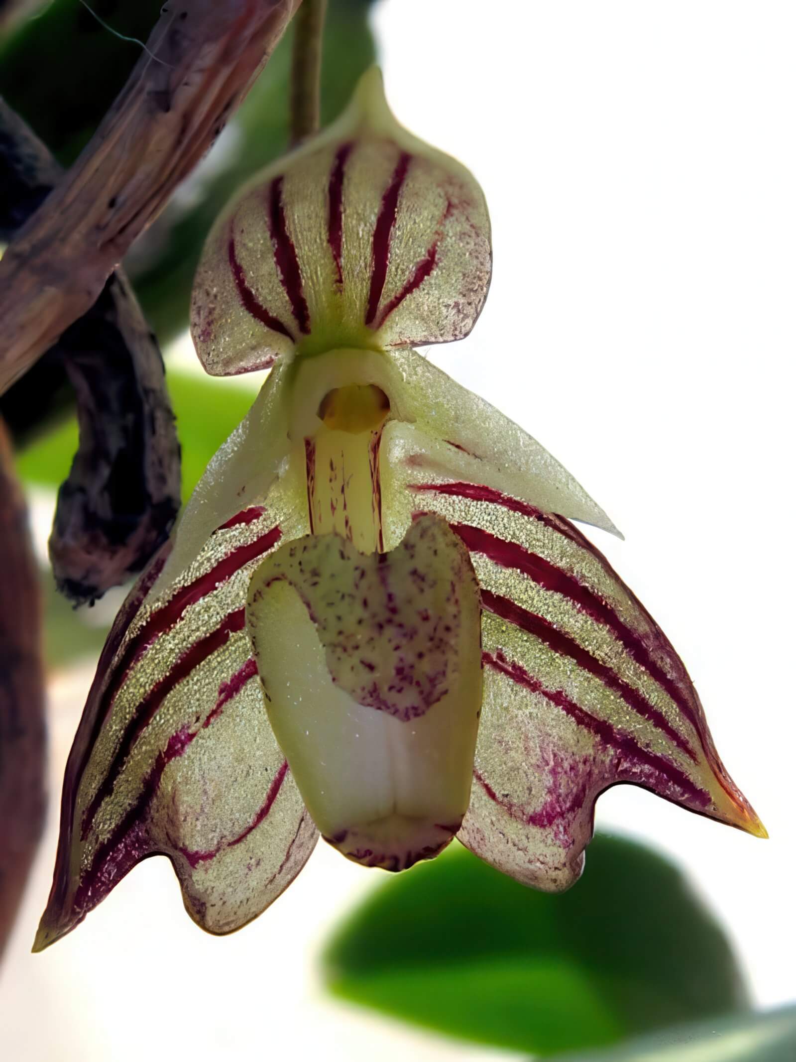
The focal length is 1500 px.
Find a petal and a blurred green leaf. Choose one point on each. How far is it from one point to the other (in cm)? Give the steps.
Petal: pixel (182, 750), depth ≈ 4.2 cm
Blurred green leaf: pixel (537, 953), depth ≈ 5.9 cm
Offset across the image ≈ 1.6 cm
Depth offset = 5.9 - 4.2 = 1.7 cm
Total distance = √(offset across the image² + depth offset²) = √(1.6² + 1.7²) = 2.3 cm
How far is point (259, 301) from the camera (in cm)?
4.0
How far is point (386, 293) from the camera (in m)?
0.041
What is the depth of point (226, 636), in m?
0.043
